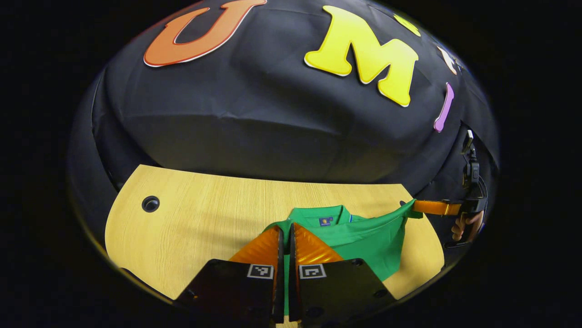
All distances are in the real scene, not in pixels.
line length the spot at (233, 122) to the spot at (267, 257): 11 inches
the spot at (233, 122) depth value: 11 inches
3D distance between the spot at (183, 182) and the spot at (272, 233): 13 inches
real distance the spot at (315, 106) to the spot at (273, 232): 11 inches
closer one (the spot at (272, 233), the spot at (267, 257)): The spot at (267, 257)
